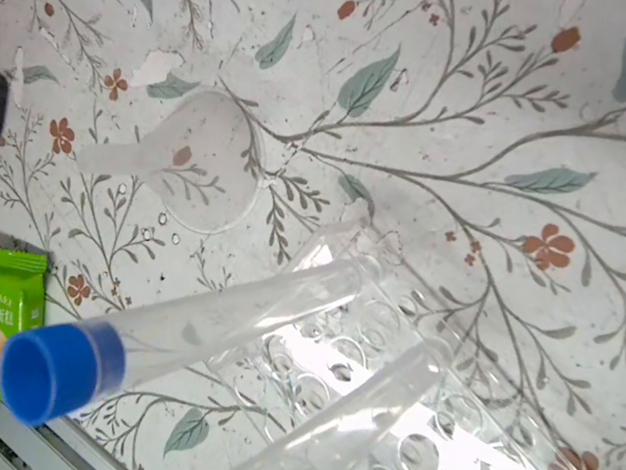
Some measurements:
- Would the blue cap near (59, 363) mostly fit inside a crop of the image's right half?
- No.
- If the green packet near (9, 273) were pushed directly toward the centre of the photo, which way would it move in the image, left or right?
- Right.
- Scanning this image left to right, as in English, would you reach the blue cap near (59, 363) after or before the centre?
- Before.
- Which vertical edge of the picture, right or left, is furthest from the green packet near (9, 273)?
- Right.
